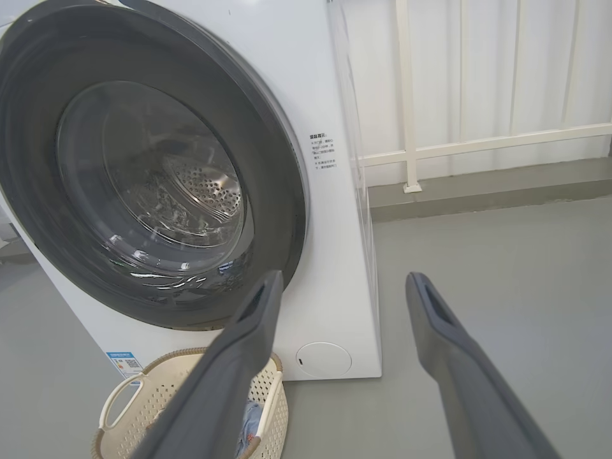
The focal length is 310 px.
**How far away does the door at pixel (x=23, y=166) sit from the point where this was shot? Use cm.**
Looks like 47.6 cm.

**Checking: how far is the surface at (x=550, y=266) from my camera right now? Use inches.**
Around 30.6 in.

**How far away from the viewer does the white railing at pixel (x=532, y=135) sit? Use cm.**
Its depth is about 107.1 cm.

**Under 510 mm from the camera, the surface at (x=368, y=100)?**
nope

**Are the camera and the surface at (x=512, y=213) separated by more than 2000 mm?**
nope

